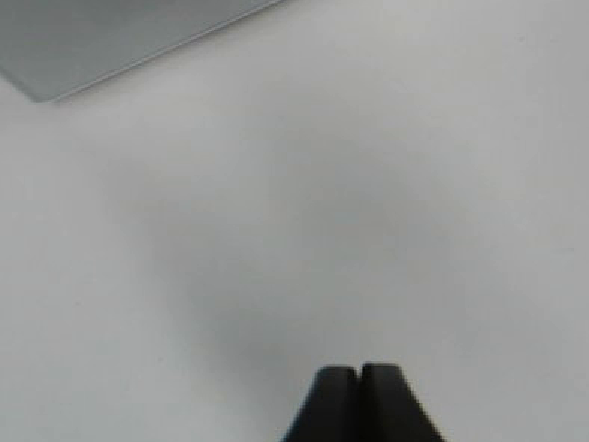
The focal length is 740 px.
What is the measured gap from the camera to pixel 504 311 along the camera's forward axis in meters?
0.357

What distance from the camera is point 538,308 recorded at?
1.172ft

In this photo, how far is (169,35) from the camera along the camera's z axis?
33.8 cm

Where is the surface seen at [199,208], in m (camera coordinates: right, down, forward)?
(-0.046, -0.006, 0.364)

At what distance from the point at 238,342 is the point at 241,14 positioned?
15.6 cm

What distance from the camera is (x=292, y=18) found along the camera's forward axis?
1.227 ft

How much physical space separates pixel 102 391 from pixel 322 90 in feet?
0.588

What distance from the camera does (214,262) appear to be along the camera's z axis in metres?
0.361

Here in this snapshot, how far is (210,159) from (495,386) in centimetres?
17.8

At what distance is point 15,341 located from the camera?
1.173 ft

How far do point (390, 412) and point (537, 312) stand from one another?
11.07 inches

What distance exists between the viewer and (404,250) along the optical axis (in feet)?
1.184

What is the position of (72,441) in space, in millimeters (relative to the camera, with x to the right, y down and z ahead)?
(-102, 102, 352)

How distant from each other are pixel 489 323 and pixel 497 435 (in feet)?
0.176

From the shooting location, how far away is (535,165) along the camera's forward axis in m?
0.366

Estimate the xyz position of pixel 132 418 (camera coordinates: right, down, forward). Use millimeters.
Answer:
(-75, 93, 353)

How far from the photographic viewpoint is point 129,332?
1.173 feet

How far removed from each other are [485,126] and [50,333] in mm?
233
